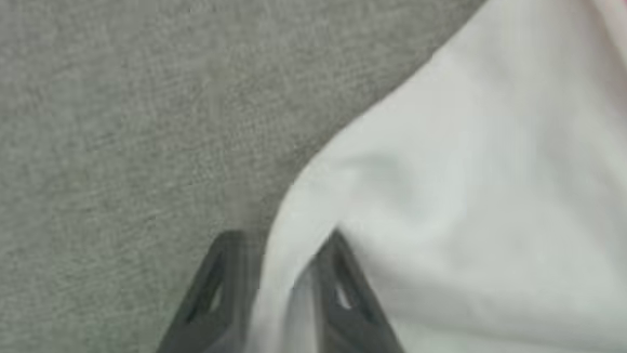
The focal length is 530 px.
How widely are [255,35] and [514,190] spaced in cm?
6.1

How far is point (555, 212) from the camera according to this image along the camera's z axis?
0.10 m

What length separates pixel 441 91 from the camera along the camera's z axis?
11.1cm

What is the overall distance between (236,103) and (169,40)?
0.81 inches

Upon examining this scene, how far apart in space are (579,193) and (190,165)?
0.08 meters

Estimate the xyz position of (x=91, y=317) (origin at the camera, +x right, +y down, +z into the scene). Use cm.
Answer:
(-4.7, 3.0, 10.6)

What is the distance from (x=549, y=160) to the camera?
0.11 m

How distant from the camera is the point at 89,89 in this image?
11.2cm

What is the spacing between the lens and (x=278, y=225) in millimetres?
100

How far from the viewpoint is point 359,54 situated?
0.377ft

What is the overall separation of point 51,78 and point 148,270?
48mm

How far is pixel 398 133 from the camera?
10.8 cm

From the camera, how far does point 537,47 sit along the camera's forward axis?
111 mm

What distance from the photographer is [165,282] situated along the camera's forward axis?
10.7cm

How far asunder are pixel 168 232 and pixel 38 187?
0.100 feet

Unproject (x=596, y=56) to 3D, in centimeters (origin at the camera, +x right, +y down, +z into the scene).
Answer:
(5.4, -2.3, 10.9)

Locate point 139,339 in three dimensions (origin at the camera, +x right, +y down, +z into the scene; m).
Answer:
(-0.036, 0.034, 0.106)
